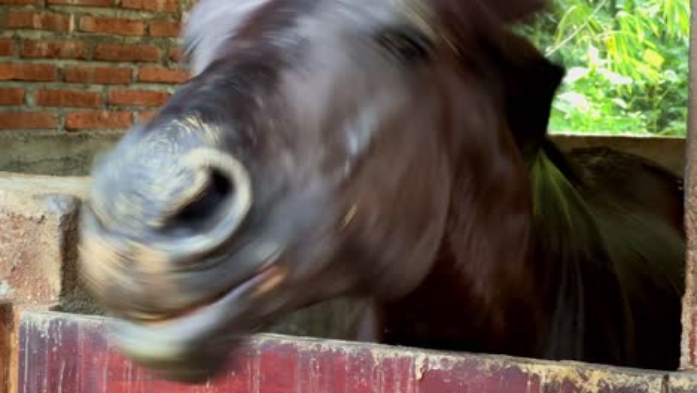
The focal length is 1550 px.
- What's the camera's distance to the red brick at pixel (99, 75), in feet?
- 14.8 feet.
- How far would I have to move to get from point (501, 12) to the red brick at pixel (99, 75) in a straight line, in feet?
- 7.9 feet or so.
- Please determine how far apart point (212, 21) and point (151, 237) are. Measure in feet.
- Just about 1.6 feet.
- Estimate the distance from the camera to point (501, 12). Measure in feet.
- Estimated at 7.5 feet.
- In this photo, does point (374, 165) lie less than 4 feet from the point the shot was taken from? True or false?
- false
- ok so point (151, 237) and point (212, 21), which one is further away from the camera in this shot
- Point (212, 21) is more distant.
